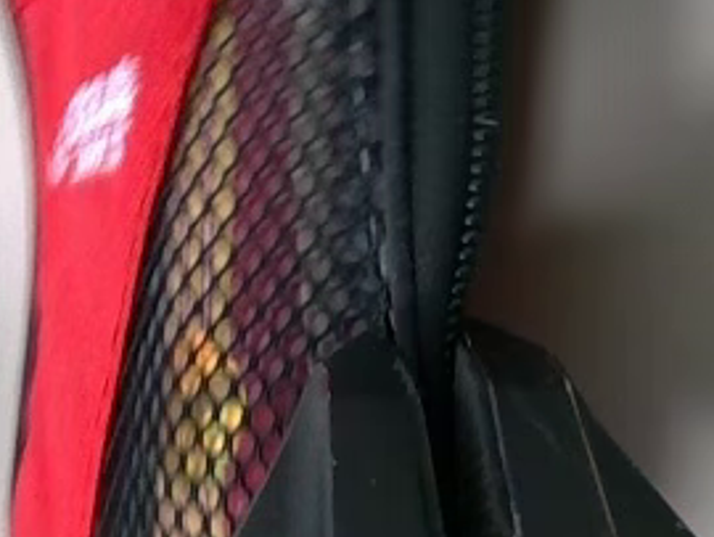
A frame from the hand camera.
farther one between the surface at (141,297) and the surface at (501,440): surface at (141,297)
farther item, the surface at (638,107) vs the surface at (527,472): surface at (638,107)
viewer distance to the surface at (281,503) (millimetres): 71
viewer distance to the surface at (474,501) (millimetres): 74
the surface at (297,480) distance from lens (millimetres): 73
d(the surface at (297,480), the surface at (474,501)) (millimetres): 13
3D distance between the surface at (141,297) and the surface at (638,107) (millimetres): 61
